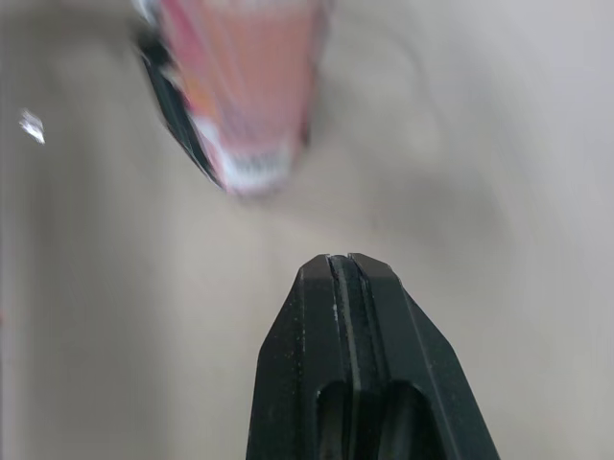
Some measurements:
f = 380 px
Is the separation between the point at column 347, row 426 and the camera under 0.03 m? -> no
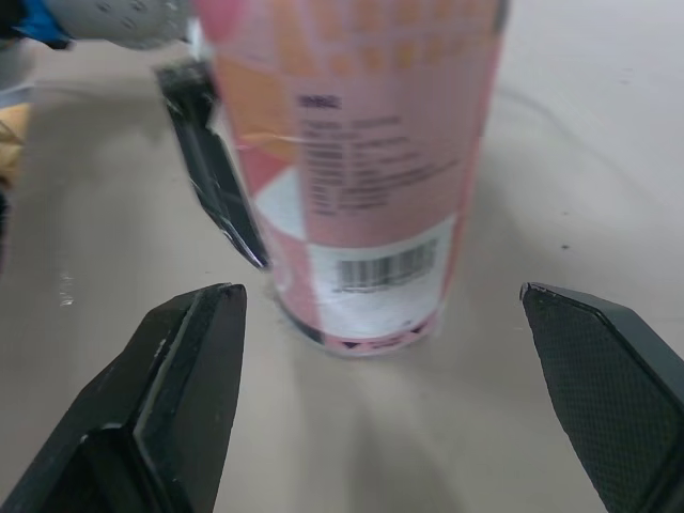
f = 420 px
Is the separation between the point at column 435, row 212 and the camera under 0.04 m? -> no
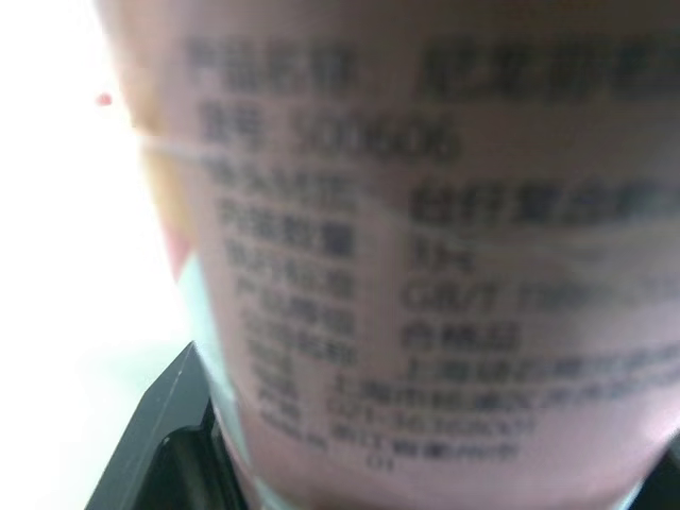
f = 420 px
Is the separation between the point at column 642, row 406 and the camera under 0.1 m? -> yes
